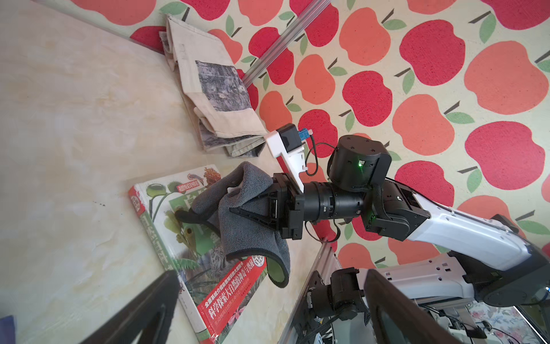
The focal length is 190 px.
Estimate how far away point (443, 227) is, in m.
0.278
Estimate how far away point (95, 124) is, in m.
0.309
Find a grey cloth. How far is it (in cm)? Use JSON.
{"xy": [247, 238], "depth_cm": 24.6}
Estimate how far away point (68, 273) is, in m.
0.213
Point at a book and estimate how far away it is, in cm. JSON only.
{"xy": [218, 283], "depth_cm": 31.2}
